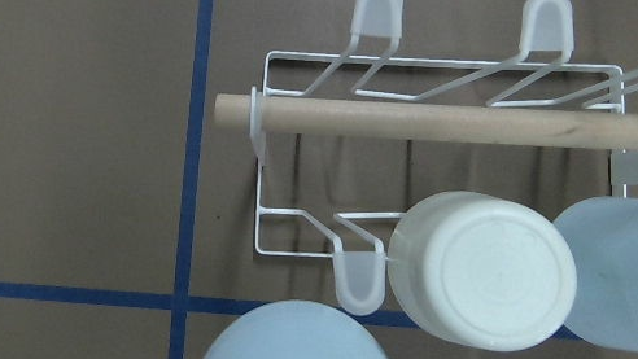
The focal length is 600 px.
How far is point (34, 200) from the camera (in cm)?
40.3
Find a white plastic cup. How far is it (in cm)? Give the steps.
Location: (481, 272)
Edges: (463, 343), (500, 198)
Span in pixels = √((500 - 463)² + (343 - 198)²) = 150 px
Actual span ≈ 5.8 cm
Distance = focal length · actual span / span in pixels = 600 · 5.8 / 150 = 23.2 cm
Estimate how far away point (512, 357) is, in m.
0.377
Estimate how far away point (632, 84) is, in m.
0.392
